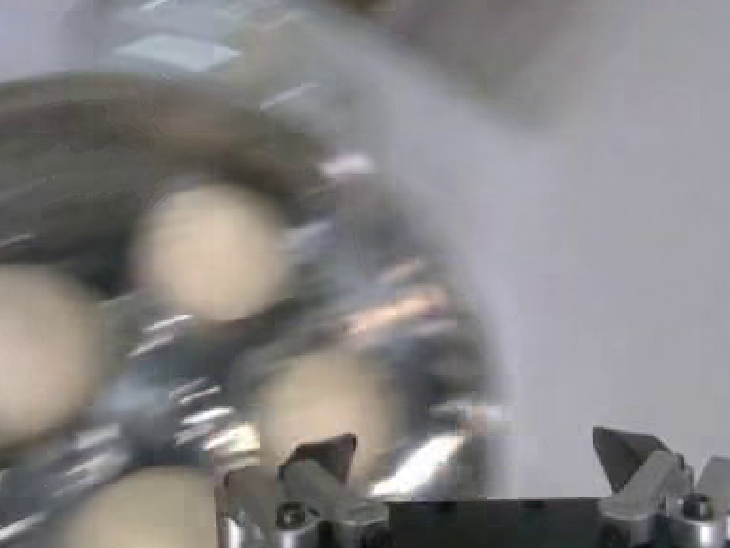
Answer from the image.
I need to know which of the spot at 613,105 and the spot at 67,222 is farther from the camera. spot at 613,105
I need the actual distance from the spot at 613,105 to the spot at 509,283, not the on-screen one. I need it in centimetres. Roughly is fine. 19
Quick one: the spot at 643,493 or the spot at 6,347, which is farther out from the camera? spot at 6,347
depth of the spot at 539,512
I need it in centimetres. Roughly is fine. 16
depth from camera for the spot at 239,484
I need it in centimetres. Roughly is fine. 18
